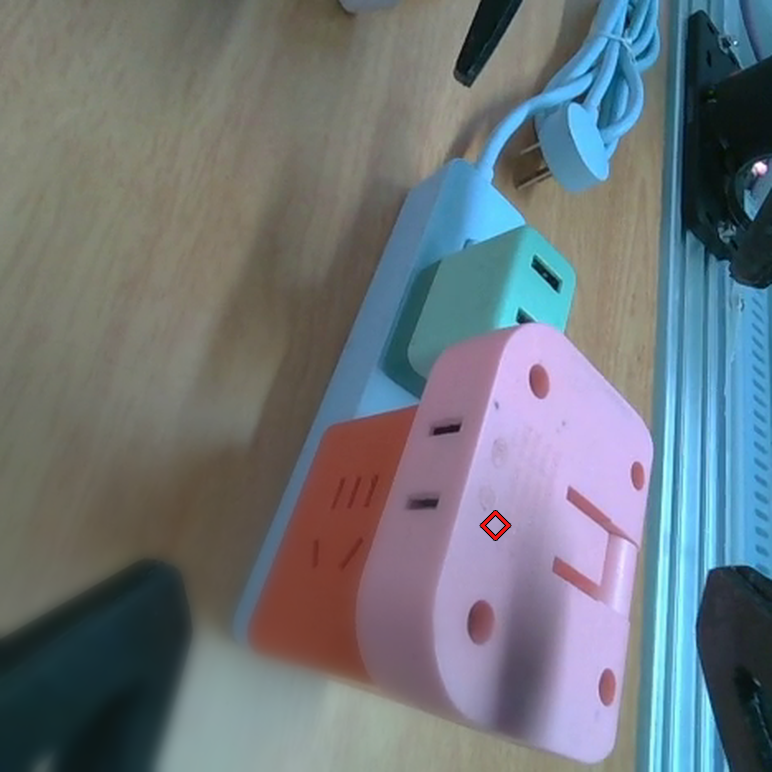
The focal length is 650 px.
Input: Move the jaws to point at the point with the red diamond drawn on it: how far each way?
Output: 0.3 in right, then 0.4 in up
